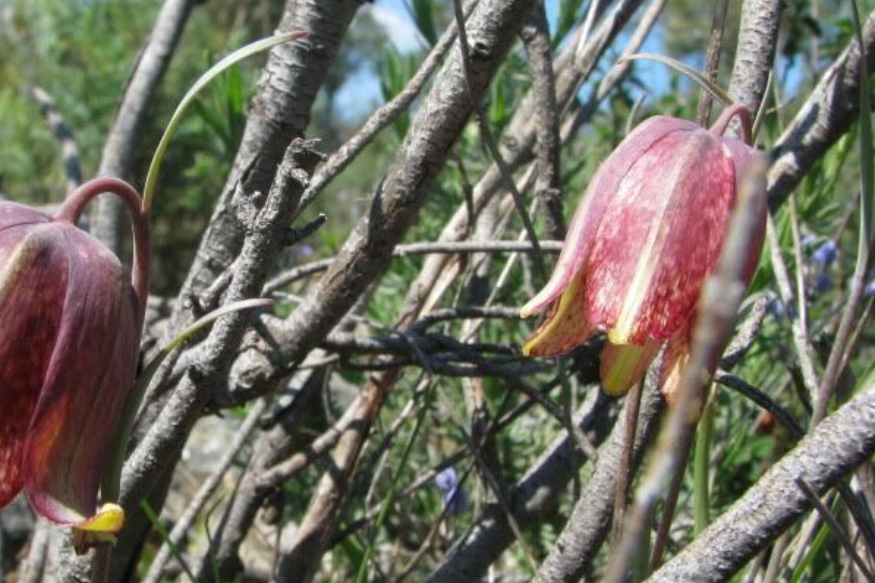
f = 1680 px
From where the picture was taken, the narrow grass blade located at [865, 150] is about thirty centimetres away.
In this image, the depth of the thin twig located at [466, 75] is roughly thirty-two centimetres.
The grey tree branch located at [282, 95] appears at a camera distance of thirty-six centimetres.
